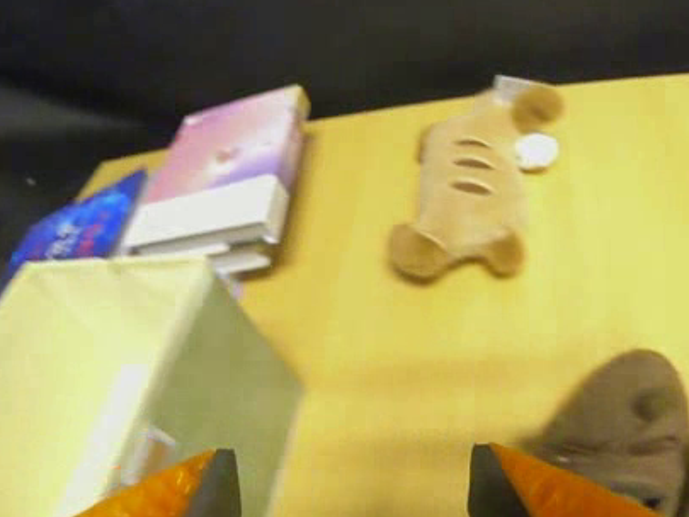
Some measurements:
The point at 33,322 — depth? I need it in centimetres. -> approx. 41.3 centimetres
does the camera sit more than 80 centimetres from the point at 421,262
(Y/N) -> N
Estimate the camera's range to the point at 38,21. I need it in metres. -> approx. 0.707 metres
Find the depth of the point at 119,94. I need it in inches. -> approx. 32.5 inches
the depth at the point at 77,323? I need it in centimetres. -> approx. 45.2 centimetres
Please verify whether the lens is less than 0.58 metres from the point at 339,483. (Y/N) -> Y
